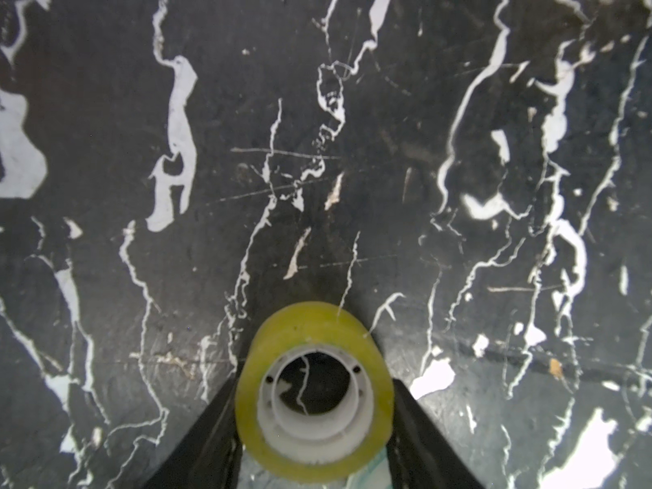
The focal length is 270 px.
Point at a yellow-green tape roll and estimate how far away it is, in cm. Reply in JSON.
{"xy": [318, 447], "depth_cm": 8.6}
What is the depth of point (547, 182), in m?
0.096
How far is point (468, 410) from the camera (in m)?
0.104
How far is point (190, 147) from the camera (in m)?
0.088
